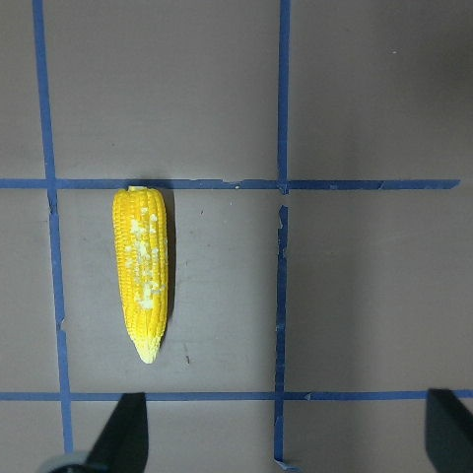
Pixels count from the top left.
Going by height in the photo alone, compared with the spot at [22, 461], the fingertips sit higher.
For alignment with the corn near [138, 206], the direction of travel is left.
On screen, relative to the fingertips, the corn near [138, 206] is higher.
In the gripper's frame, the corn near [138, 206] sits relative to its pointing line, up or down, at 5.7 cm up.
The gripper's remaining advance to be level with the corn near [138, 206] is 27.6 cm.
